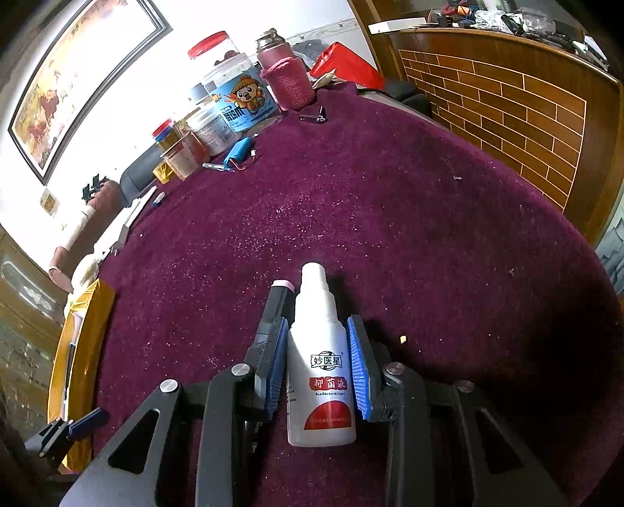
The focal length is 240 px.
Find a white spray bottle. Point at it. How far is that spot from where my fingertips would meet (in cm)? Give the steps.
Where the fingertips would meet: pixel (315, 329), depth ≈ 12.9 cm
White spray bottle: pixel (321, 363), depth ≈ 9.3 cm
Forward = object depth - fingertip depth = 9.3 - 12.9 = -3.6 cm
Right of the fingertips ≈ 0.2 cm
Down from the fingertips ≈ 0.5 cm
Total distance = √(forward² + right² + down²) = √((-3.6)² + 0.2² + 0.5²) = 3.6 cm
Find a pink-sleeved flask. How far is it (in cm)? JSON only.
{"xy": [289, 80], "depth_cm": 34.5}
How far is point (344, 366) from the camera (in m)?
0.10
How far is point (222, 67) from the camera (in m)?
0.29
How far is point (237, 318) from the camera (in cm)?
16.3
